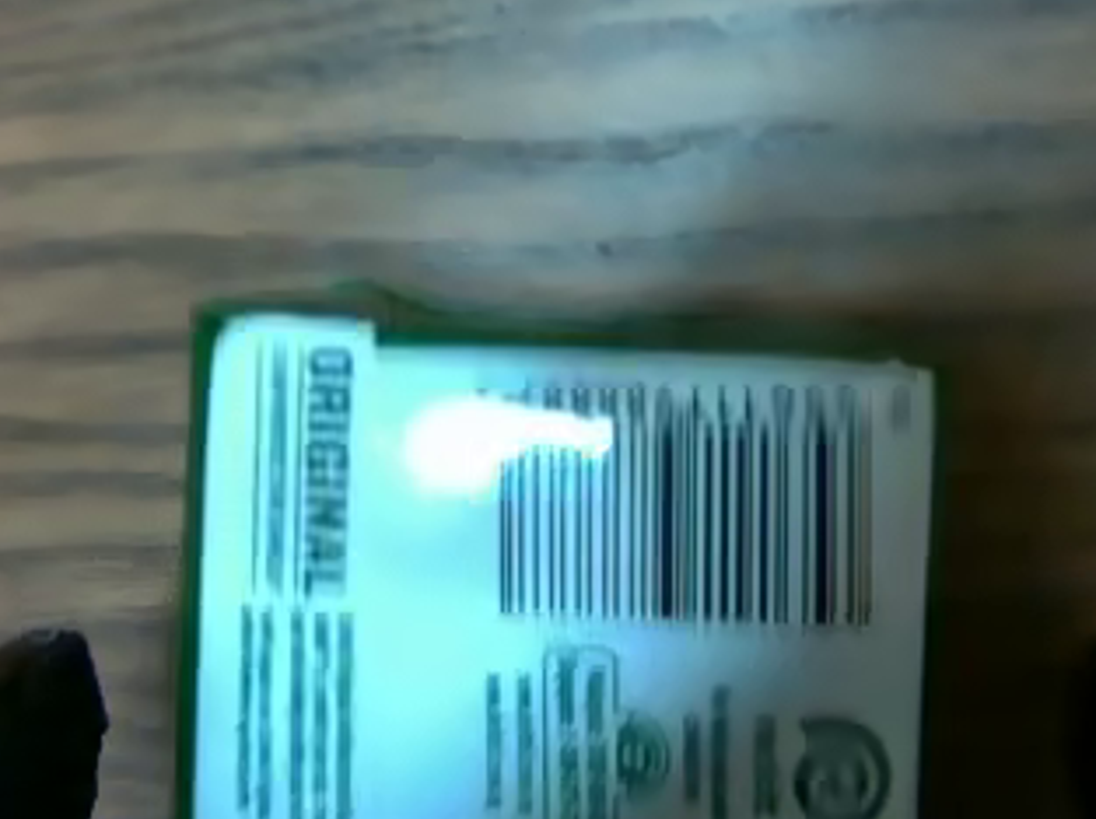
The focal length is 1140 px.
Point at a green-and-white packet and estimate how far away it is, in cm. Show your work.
Position in the image: (555, 642)
Edge pixels: (186, 608), (924, 637)
Apparent span = sqrt((924 - 186)^2 + (637 - 608)^2) = 739 px
Real span ≈ 5.1 cm
Distance = focal length * real span / apparent span = 1140 * 5.1 / 739 = 7.9 cm
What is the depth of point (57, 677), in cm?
9.1
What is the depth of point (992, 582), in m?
0.100
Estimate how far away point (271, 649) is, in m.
0.079
